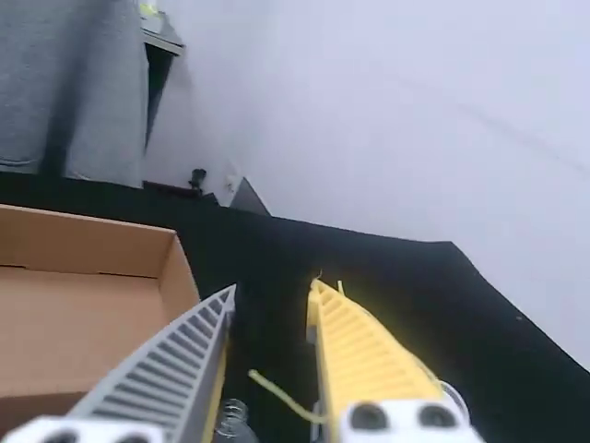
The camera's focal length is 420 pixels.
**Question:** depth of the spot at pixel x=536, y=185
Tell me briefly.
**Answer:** Maybe 25.8 inches.

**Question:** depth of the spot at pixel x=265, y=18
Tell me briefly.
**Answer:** Maybe 48.4 inches.

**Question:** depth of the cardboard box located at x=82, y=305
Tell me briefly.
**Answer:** Maybe 12.9 inches.

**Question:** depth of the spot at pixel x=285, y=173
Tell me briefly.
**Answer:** Maybe 46.1 inches.

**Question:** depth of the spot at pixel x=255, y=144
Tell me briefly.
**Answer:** Maybe 50.3 inches.

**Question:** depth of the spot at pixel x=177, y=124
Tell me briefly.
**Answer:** Maybe 57.8 inches.

